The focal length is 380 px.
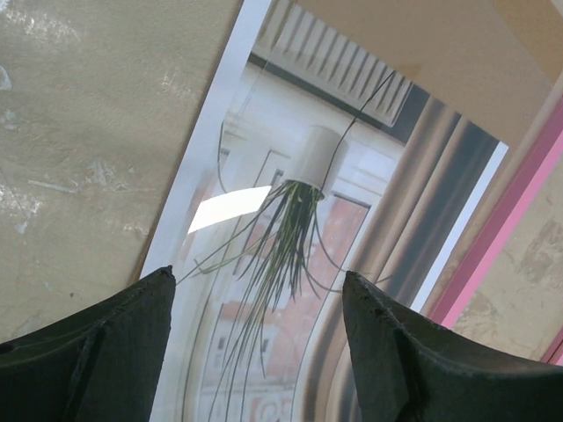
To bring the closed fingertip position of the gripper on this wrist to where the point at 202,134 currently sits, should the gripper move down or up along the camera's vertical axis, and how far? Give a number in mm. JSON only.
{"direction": "up", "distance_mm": 76}

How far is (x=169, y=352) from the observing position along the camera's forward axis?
30.2 centimetres

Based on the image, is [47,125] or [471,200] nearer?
[47,125]

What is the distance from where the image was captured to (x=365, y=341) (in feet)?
0.354

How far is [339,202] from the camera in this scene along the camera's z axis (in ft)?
1.040

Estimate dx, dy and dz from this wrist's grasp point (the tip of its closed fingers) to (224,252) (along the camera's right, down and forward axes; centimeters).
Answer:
(-3.5, 0.7, 14.2)

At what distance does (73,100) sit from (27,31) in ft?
0.129

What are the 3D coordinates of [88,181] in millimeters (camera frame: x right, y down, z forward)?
(-122, -19, 236)

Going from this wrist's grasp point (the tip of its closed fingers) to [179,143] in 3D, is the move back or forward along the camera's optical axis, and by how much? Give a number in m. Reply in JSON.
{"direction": "forward", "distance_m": 0.102}

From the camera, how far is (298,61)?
0.858 ft

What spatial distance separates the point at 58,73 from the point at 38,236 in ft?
0.329

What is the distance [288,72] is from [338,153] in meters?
0.075

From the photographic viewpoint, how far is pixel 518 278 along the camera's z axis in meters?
0.480

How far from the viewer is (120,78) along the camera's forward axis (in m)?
0.223

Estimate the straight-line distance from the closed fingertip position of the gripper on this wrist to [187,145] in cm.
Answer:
13.6

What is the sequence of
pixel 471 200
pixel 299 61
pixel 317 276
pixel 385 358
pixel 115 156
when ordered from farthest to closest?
pixel 471 200, pixel 317 276, pixel 299 61, pixel 115 156, pixel 385 358

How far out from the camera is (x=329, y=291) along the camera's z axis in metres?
0.348

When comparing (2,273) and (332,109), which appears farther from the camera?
(332,109)

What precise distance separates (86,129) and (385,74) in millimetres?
216

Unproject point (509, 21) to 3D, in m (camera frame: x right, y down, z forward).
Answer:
(0.196, -0.163, 0.323)

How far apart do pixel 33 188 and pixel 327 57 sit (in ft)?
0.689

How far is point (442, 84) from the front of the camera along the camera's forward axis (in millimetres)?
318

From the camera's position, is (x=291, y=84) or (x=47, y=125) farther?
(x=291, y=84)

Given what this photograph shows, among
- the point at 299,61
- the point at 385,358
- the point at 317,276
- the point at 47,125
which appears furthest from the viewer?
the point at 317,276

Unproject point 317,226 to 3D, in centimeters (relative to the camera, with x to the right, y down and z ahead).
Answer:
(3.0, 1.3, 31.6)

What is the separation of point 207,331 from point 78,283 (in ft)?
0.349

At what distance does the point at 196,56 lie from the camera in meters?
0.236
